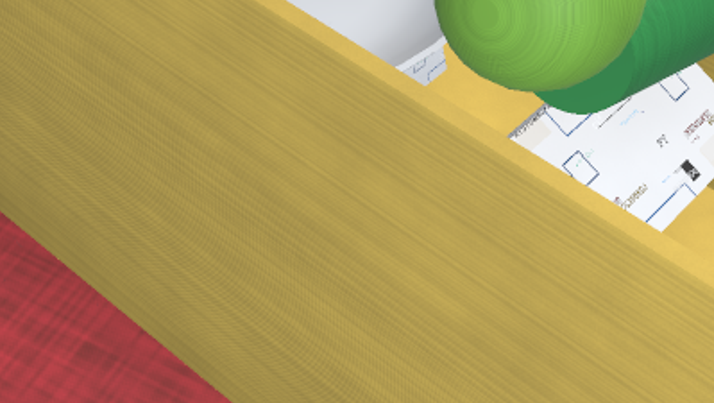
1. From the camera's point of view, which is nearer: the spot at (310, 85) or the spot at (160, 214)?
The spot at (310, 85).
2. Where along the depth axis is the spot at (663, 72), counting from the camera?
Roughly 0.511 m.
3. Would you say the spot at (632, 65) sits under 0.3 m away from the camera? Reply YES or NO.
NO.
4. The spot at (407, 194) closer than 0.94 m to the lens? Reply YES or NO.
YES.
